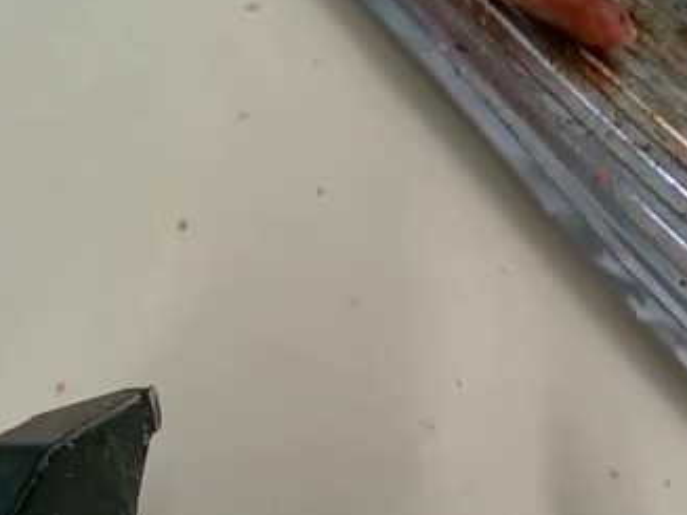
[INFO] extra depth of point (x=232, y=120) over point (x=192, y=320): 5.1 centimetres
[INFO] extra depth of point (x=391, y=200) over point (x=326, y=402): 4.4 centimetres
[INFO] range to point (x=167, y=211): 22.1 centimetres
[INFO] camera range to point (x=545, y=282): 20.4 centimetres
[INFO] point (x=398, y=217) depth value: 22.0 centimetres
